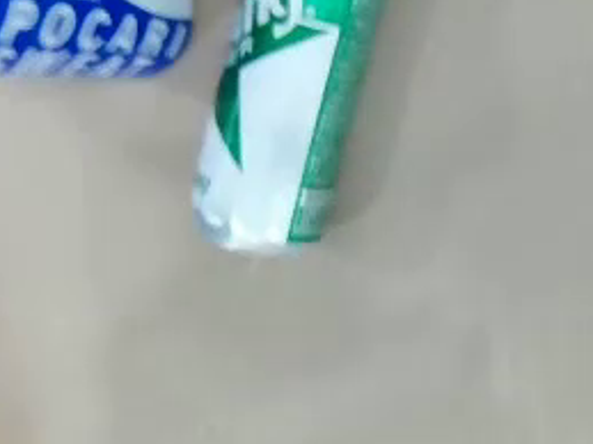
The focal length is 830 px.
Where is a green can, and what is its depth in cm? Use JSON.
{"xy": [298, 58], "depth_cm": 27.7}
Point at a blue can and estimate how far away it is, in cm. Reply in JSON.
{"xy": [35, 1], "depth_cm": 23.2}
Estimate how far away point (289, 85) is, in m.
0.280
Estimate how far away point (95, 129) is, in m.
0.355
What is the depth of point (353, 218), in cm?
33.2
